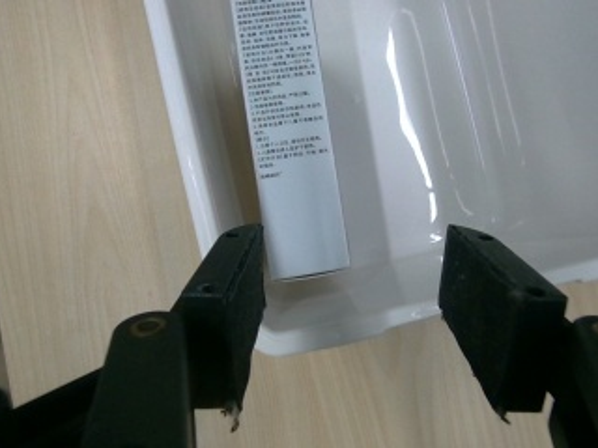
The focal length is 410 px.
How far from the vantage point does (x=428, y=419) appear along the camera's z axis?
0.267 metres

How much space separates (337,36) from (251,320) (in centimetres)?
23.8

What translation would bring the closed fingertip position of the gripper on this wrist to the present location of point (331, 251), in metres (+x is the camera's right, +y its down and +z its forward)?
(0.001, 0.005, 0.061)

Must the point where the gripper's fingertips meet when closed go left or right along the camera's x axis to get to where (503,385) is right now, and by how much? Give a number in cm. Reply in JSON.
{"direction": "right", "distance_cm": 2.5}

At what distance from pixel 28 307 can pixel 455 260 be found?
0.270 m

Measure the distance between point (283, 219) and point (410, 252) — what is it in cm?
12.5

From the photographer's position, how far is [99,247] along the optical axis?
0.864 ft

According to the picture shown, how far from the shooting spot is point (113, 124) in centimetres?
26.6

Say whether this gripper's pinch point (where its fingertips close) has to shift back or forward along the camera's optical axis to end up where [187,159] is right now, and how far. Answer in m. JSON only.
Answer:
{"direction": "forward", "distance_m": 0.022}

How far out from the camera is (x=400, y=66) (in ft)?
0.893

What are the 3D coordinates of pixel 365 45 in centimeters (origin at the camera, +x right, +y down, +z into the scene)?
(4.5, -12.1, 27.2)

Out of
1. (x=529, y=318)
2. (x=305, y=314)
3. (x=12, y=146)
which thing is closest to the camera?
(x=529, y=318)

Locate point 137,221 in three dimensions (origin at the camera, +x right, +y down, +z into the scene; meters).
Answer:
(-0.104, -0.002, 0.265)

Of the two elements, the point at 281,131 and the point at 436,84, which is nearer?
the point at 281,131

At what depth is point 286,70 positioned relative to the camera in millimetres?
177

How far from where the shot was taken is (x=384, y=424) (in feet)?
0.873

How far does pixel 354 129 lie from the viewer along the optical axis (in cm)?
27.0

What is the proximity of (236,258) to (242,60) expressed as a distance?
12.1cm

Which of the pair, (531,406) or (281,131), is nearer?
(531,406)

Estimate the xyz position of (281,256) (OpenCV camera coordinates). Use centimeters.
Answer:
(-0.7, 1.4, 17.3)

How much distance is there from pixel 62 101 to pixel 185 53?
0.169m

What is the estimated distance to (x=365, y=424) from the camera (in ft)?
0.872

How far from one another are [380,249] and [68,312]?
8.03 inches

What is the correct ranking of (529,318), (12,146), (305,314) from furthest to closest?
1. (12,146)
2. (305,314)
3. (529,318)

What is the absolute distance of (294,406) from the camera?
0.265m

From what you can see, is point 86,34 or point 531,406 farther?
point 86,34

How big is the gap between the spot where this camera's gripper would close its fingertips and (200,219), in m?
0.051
